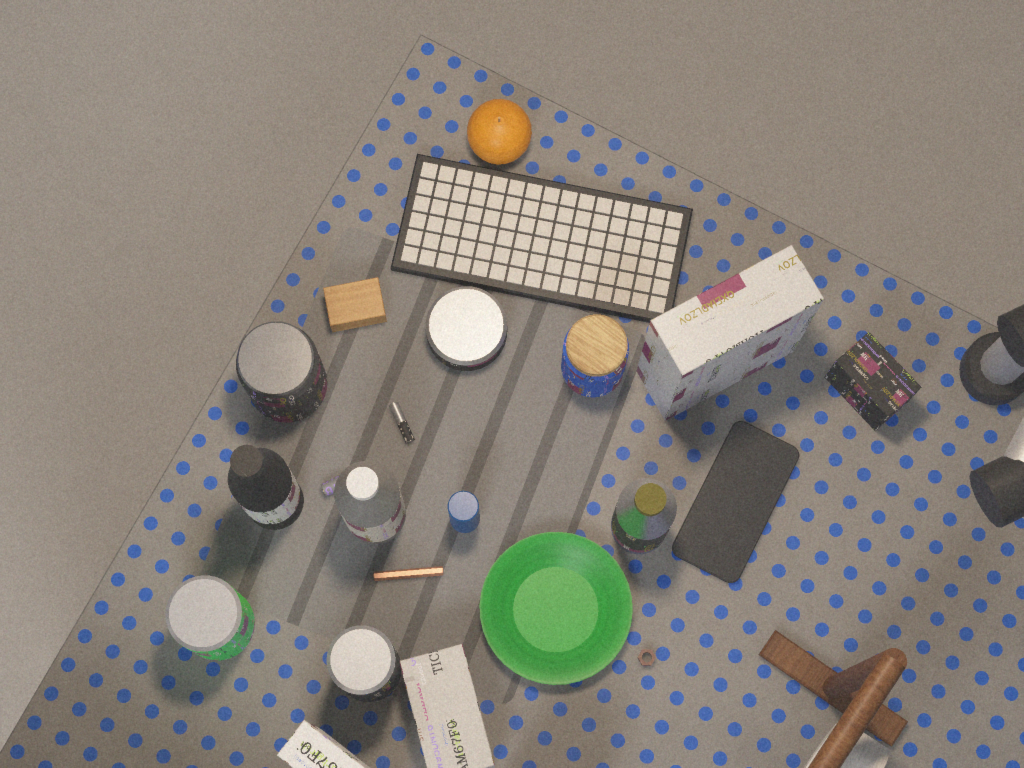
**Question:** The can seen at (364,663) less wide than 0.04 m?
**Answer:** No

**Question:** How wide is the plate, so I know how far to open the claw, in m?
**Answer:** Approx. 0.15 m

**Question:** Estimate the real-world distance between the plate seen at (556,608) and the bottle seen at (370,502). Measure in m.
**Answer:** Approx. 0.25 m

